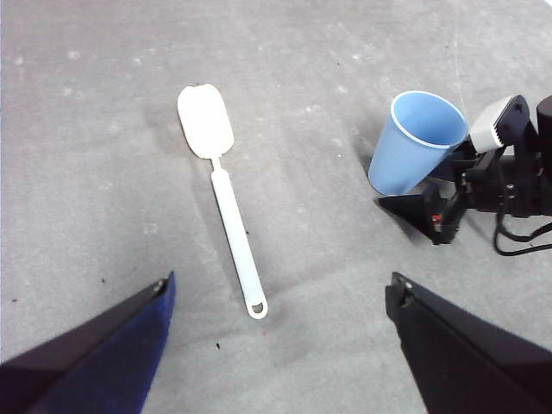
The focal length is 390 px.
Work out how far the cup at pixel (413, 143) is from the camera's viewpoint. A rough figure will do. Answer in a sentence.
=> Seen from the camera, the cup at pixel (413, 143) lies at a depth of 39 cm.
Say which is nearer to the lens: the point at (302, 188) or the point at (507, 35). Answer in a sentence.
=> Comparing the point at (302, 188) with the point at (507, 35), the nearer to the camera is the point at (302, 188).
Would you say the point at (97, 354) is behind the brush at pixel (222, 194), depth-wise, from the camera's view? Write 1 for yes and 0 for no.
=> 0
